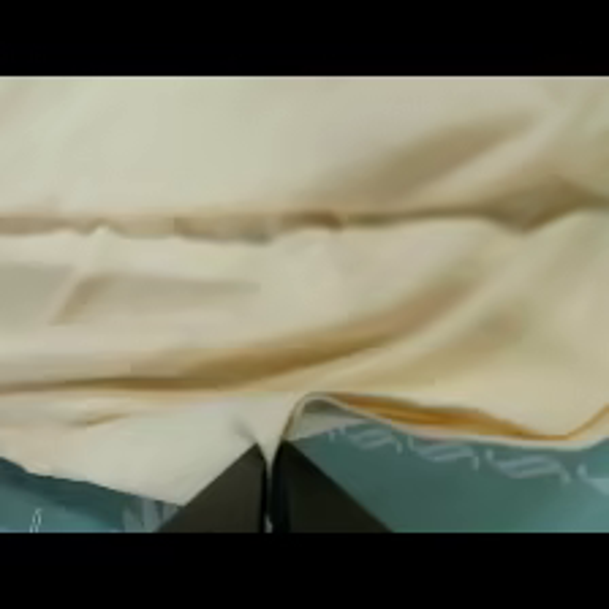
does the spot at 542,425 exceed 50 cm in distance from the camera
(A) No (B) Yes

(A)

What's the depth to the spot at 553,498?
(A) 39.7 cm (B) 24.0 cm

(B)

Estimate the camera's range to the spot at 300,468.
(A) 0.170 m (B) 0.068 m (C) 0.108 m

(A)

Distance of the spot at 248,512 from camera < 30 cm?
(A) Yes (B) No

(A)

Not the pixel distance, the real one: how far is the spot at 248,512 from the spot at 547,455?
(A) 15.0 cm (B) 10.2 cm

(A)

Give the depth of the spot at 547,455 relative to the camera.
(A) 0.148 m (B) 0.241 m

(B)

